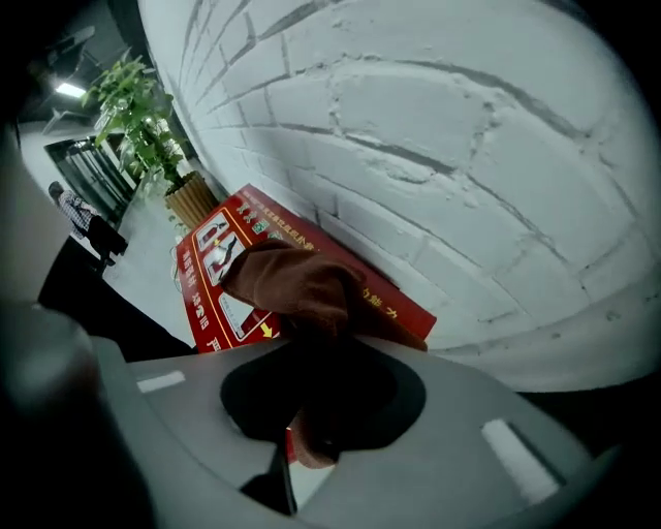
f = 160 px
**Question:** From the camera, how far is the brown fabric cloth at column 293, row 285?
**Answer:** The camera is 10.5 centimetres from the brown fabric cloth at column 293, row 285.

**Question:** Can you estimate how far the brown fabric cloth at column 293, row 285 is from the white brick wall at column 435, row 135?
**Answer:** About 13.6 centimetres.

**Question:** Depth of the white brick wall at column 435, row 135 from the viewer?
**Answer:** The white brick wall at column 435, row 135 sits about 7.1 centimetres away.

**Question:** Which one is farther, camera-wise: the surface at column 422, row 135 or the surface at column 329, row 223?
**Answer:** I'd go with the surface at column 329, row 223.

**Question:** distance camera the surface at column 343, row 214
**Answer:** That's 21.0 centimetres.

**Question:** Camera distance of the red printed fire extinguisher box at column 201, row 301?
**Answer:** Looks like 14.8 centimetres.

**Question:** How far is the surface at column 190, row 200 from where the picture was taken?
**Answer:** The camera is 93.3 centimetres from the surface at column 190, row 200.

**Question:** Does the surface at column 408, row 319 sit beyond the 20 centimetres mark from the camera?
**Answer:** no

